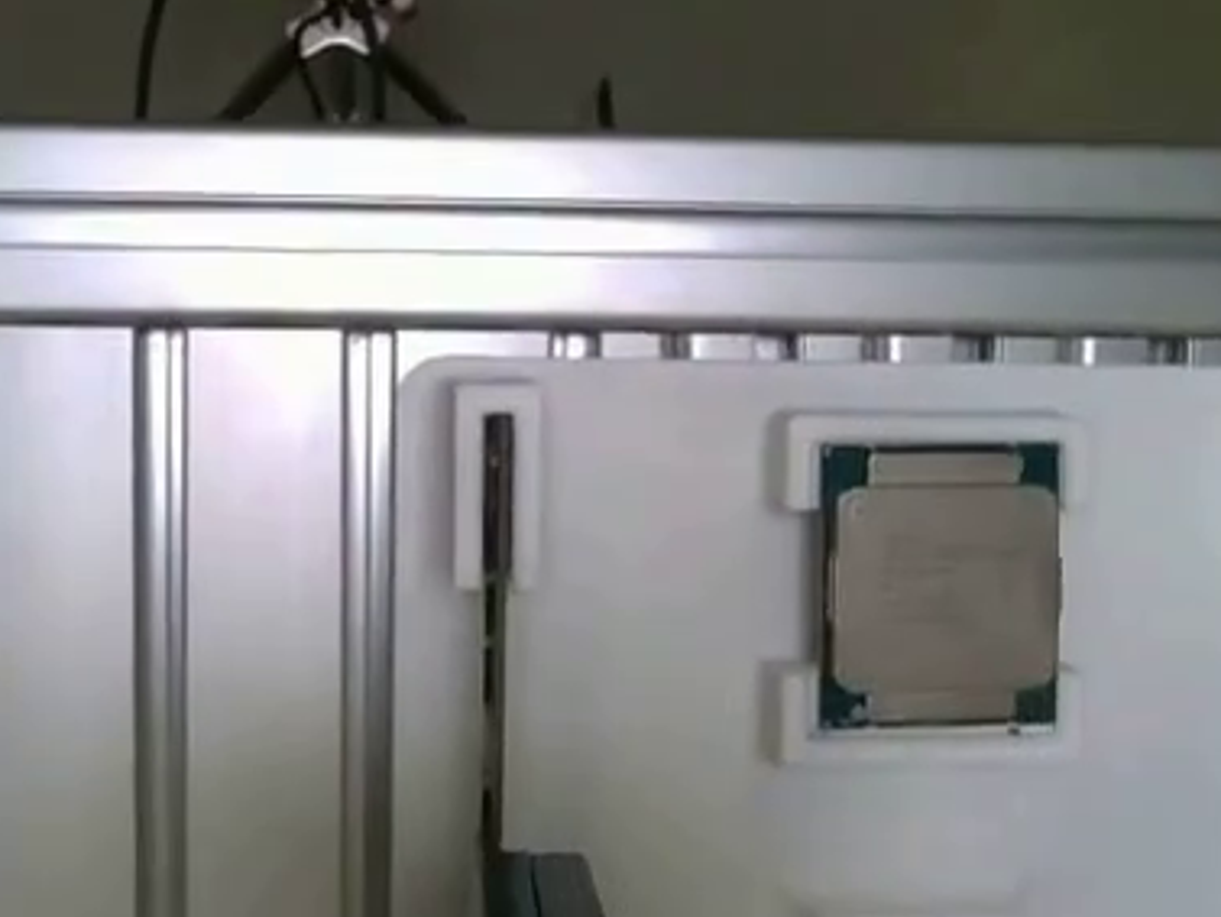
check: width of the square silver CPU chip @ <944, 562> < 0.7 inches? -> no
